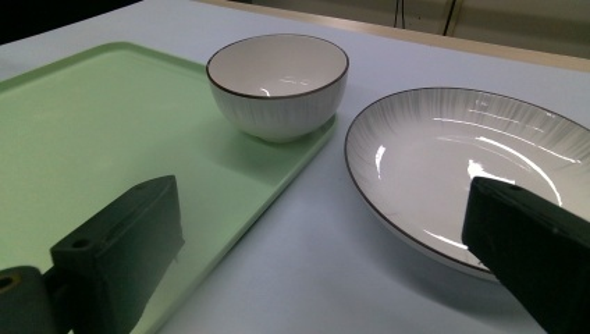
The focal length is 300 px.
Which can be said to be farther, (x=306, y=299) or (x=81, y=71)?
(x=81, y=71)

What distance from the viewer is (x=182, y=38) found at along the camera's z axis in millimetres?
464

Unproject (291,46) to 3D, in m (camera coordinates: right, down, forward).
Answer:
(-0.003, -0.114, 0.287)

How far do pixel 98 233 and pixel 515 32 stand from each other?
5.128 feet

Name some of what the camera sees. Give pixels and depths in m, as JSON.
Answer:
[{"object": "bowl", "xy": [278, 84], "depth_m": 0.299}]

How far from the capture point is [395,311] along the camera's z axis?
0.165 metres

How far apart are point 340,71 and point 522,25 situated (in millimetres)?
1333

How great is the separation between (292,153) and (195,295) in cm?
13.2

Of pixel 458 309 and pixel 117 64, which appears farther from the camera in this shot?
pixel 117 64

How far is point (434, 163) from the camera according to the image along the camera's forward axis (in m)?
0.241

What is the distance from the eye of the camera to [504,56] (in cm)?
43.1

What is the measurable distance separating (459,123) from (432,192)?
0.086 meters

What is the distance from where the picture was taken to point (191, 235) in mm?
202

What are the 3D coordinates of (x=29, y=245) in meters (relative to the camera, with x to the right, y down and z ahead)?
(-0.177, 0.053, 0.201)

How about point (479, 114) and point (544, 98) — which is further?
point (544, 98)

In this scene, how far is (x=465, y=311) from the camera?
163 millimetres

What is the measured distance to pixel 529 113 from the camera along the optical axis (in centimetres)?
24.7

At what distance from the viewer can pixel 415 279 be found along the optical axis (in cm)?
17.7
